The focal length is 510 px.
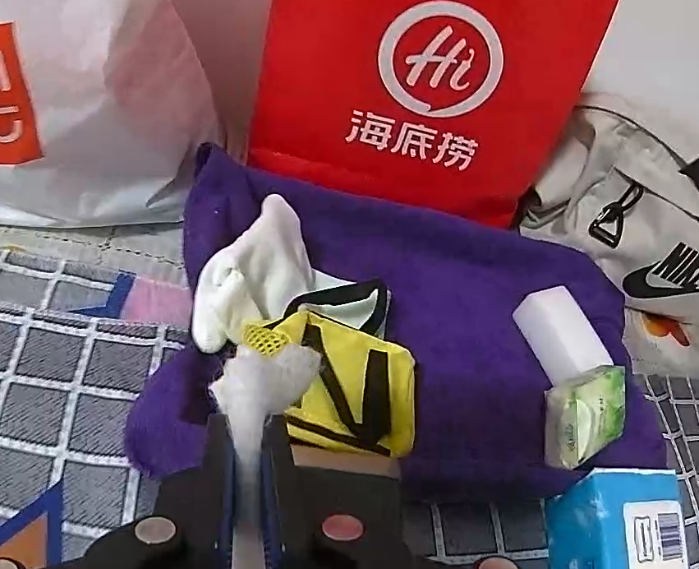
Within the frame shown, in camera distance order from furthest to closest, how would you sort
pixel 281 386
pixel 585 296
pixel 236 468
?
1. pixel 585 296
2. pixel 281 386
3. pixel 236 468

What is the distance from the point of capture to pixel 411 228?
15.41 inches

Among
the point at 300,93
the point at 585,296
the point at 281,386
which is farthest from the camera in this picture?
the point at 585,296

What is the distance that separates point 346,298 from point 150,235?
0.497 feet

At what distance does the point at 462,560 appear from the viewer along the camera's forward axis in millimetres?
254

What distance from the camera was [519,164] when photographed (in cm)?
37.3

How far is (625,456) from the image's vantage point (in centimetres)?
31.2

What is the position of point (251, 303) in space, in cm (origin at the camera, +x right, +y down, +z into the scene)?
(-5.2, 1.0, 26.6)

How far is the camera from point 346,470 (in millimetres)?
202

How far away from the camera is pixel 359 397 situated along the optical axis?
271 millimetres

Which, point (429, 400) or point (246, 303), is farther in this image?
point (429, 400)

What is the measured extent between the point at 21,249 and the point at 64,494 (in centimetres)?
17.5

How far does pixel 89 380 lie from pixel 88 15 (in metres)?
0.196

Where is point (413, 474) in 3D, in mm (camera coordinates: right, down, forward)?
(36, 96, 246)

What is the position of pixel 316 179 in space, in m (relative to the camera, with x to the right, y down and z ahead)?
(-0.023, -0.079, 0.378)

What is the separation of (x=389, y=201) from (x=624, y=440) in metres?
0.257

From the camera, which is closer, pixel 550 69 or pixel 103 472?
pixel 103 472

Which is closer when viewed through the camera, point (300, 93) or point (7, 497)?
point (7, 497)

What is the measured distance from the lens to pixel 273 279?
0.283 m

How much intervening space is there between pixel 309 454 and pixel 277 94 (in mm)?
237

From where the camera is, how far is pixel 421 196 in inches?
15.38

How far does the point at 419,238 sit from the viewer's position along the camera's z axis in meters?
0.396

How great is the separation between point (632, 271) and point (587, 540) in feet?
0.918
